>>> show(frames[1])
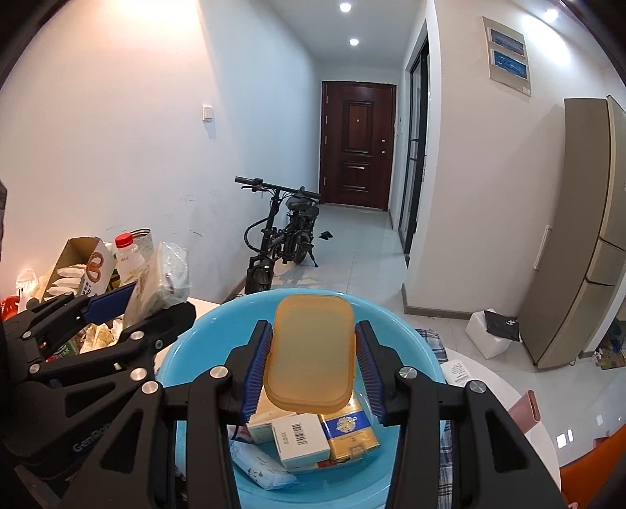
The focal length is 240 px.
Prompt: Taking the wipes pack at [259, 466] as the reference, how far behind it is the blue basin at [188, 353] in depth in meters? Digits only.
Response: 0.07

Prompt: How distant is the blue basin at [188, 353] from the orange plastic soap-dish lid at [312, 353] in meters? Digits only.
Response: 0.21

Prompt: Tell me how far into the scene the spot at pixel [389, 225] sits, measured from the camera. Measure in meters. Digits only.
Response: 3.25

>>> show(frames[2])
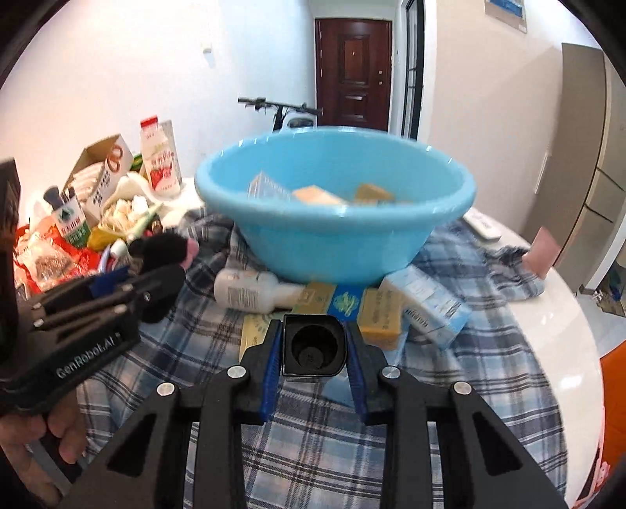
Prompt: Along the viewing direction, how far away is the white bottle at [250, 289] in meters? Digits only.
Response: 0.21

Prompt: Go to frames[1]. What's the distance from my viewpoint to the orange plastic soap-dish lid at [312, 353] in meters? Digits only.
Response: 0.10

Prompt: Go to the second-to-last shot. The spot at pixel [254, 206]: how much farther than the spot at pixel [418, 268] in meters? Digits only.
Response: 0.40

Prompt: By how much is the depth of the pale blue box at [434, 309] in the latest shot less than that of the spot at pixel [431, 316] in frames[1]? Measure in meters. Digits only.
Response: 1.36

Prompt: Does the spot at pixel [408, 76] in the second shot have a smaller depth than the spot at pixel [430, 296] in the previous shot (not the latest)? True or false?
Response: False

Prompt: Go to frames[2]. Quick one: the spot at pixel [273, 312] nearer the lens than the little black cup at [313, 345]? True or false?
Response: False

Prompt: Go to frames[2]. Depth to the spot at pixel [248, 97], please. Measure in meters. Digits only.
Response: 1.40

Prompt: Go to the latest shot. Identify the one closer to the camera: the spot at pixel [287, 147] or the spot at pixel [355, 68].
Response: spot at pixel [287, 147]

